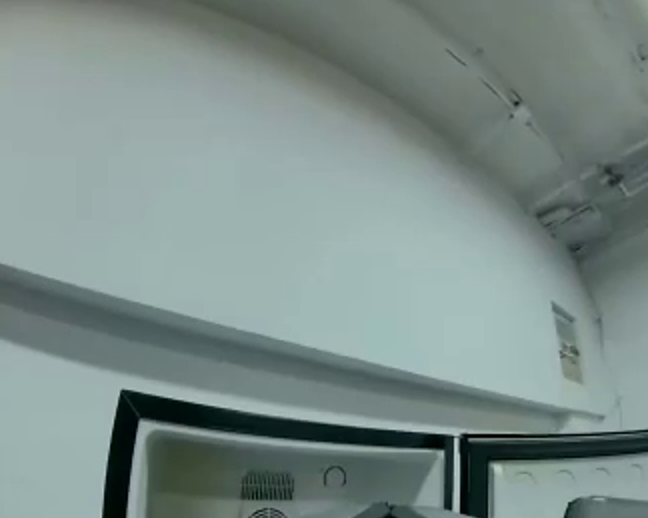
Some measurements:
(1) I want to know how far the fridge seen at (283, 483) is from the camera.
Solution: 15.9 inches
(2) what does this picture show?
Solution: it's a tilted view of an open fridge with dark edges at the bottom, in front of a big pale wall with pipes or fixtures up on the ceiling.
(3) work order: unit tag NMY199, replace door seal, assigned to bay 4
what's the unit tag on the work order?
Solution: NMY199
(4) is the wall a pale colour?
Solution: yes, it's pale
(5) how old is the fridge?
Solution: can't tell from the photo
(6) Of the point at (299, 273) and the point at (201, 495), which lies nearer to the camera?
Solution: The point at (201, 495)
